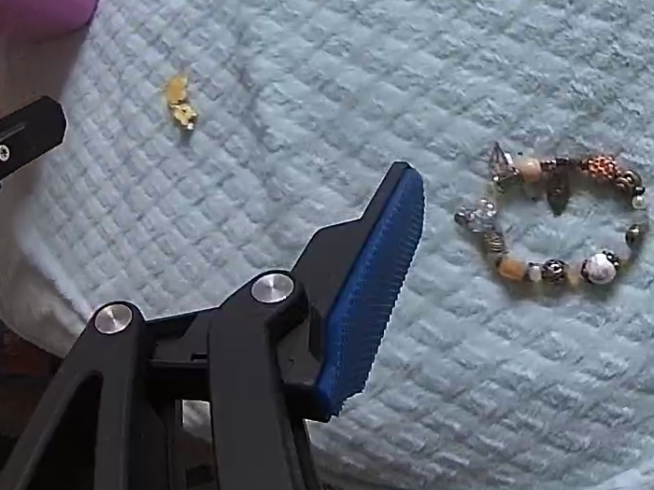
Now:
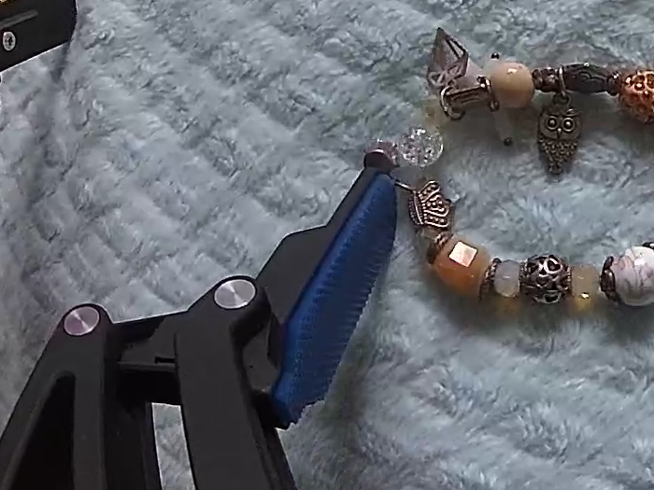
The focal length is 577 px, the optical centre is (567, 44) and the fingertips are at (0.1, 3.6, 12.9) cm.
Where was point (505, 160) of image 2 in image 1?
[531, 206]
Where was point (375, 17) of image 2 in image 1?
[454, 129]
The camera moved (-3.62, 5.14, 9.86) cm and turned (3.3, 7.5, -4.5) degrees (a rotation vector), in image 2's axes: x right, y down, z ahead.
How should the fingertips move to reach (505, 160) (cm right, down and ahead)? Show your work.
Same point in image 1: (531, 206)
Lens distortion: too large to triangulate
Depth: about 12.0 cm
Right of the camera = (x - centre x) * depth / focal length = (505 - 567) * 12.0 / 577 = -1.3 cm
Down from the camera = (y - centre y) * depth / focal length = (160 - 44) * 12.0 / 577 = 2.4 cm
From the fingertips = (right, down, depth) - fingertips = (-1.3, 2.4, 12.0) - (0.1, 3.6, 12.9) = (-1.4, -1.2, -0.9) cm
Between the fingers? maybe
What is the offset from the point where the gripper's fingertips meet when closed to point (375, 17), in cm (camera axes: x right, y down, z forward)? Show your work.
Same point in image 1: (454, 129)
Lens distortion: small
Corrected for the turn = (454, 129) rotated by (-3.3, -7.5, 4.5) degrees = (363, 154)
Disparity in y = 154 - 17 = 137 px
Pixels from centre = 154 - 44 = 110 px
Depth = (focal length * move down - pixels from centre * move ahead) / disparity = (577 * 5.14 - 110 * 9.86) / 137 = (2965.78 - 1084.6) / 137 = 1881.18 / 137 = 13.7 cm
Right of the camera: about -4.8 cm
Down from the camera: about -0.7 cm
From the fingertips = (right, down, depth) - fingertips = (-4.8, -0.7, 13.7) - (0.1, 3.6, 12.9) = (-4.9, -4.3, 0.8) cm
Between the fingers? no
